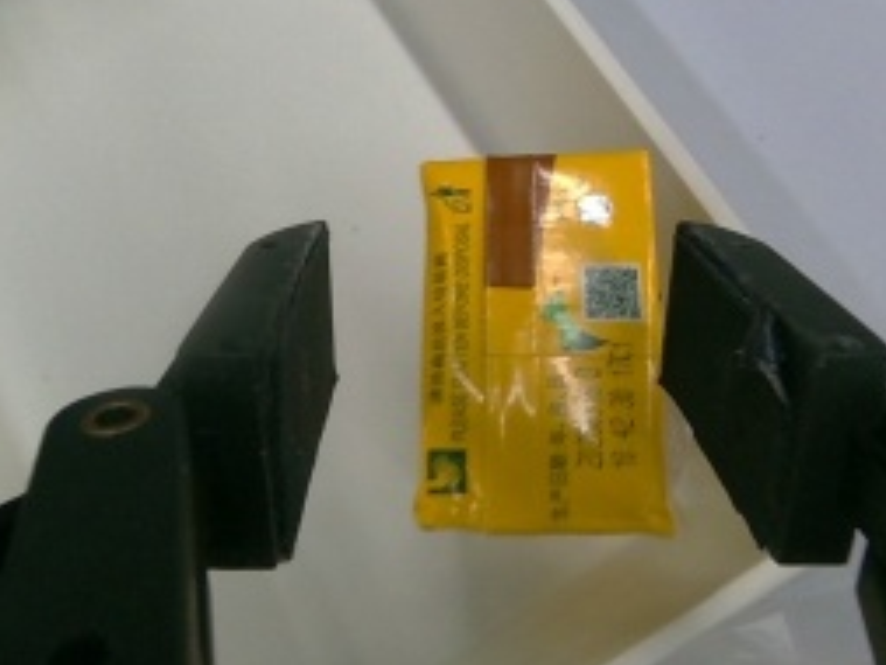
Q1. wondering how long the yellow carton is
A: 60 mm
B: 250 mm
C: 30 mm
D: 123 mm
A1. A

